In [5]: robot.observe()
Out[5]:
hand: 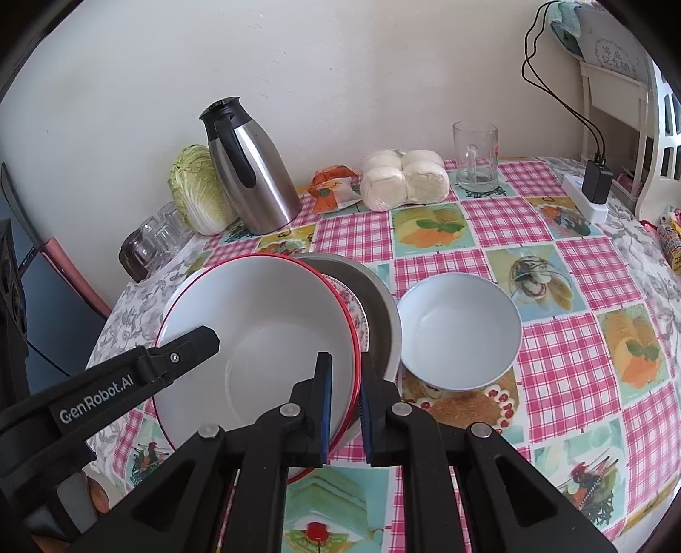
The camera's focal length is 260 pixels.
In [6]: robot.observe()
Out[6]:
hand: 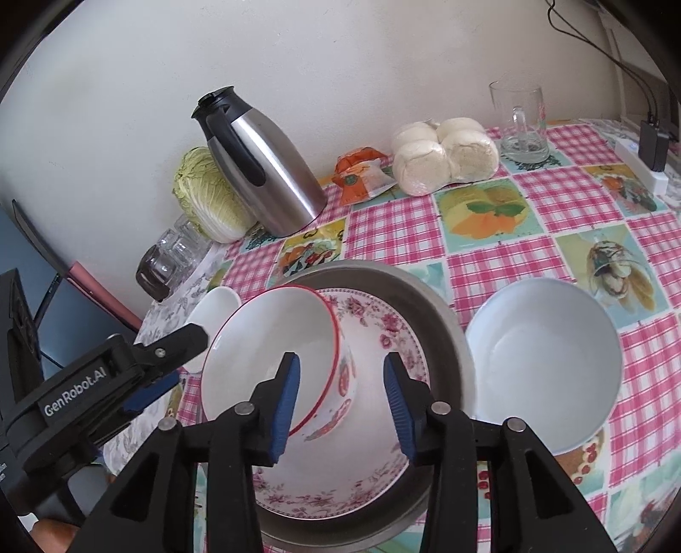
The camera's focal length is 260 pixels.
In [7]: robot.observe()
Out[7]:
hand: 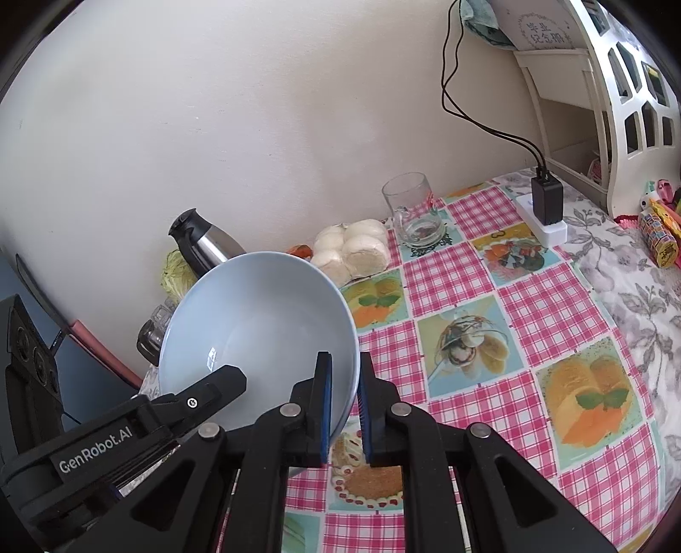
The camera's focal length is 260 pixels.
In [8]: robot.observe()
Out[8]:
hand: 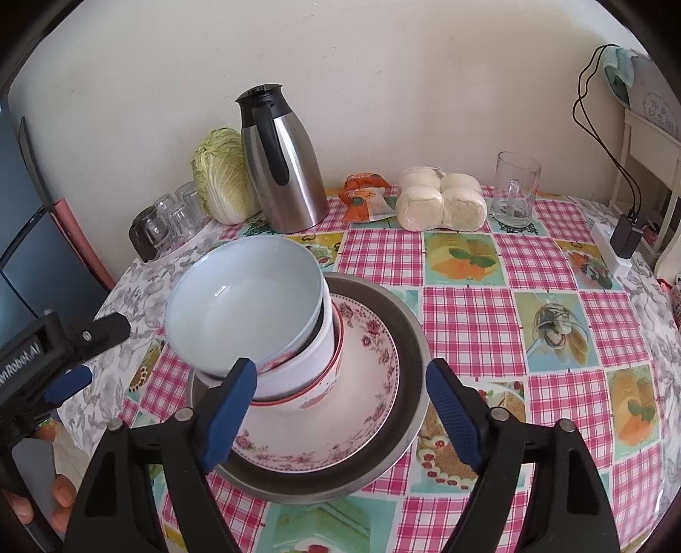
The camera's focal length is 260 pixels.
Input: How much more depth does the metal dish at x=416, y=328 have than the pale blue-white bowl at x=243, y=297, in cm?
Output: ~3.5 cm
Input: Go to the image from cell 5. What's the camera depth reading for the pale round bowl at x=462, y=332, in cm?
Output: ~22.7 cm
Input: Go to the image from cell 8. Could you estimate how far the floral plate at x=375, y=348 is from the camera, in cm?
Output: ~23.7 cm
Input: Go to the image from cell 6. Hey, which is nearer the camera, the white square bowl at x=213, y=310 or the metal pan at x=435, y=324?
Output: the metal pan
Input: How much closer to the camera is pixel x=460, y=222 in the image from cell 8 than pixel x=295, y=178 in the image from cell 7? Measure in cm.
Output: 18.5 cm
